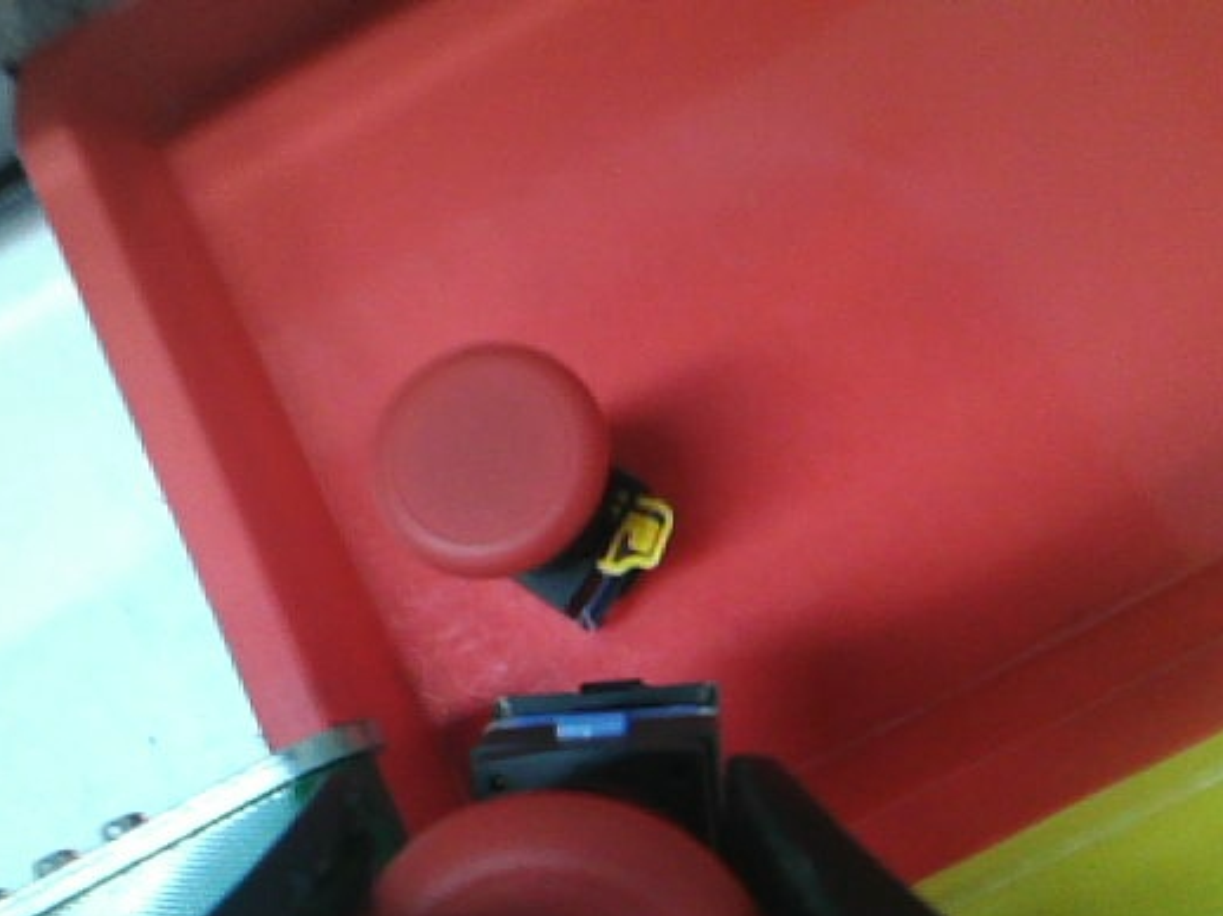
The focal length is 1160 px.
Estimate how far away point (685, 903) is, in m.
0.087
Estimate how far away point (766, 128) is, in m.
0.266
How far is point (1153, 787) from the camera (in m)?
0.221
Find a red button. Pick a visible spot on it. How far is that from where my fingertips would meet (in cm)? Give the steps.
Where the fingertips would meet: at (568, 858), depth ≈ 11.7 cm
Red button: at (494, 435), depth ≈ 18.5 cm
Ahead = object depth − fingertip depth = 18.5 − 11.7 = 6.8 cm
Right of the fingertips ≈ -1.0 cm
Down from the fingertips ≈ -4.8 cm
Distance = √(ahead² + right² + down²) = √(6.8² + (-1.0)² + (-4.8)²) = 8.4 cm
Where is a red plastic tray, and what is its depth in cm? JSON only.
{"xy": [919, 289], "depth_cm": 25.0}
